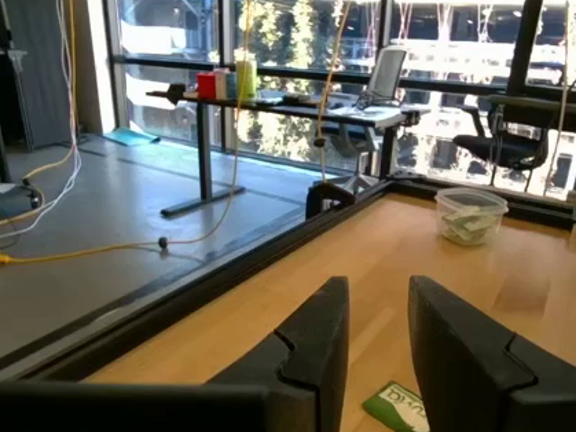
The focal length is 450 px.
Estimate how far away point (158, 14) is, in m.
4.079
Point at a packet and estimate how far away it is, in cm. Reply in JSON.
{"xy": [396, 409], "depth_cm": 33.0}
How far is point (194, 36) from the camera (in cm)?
394.7
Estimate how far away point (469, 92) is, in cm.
297.9
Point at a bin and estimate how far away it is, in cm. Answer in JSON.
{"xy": [472, 216], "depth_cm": 59.9}
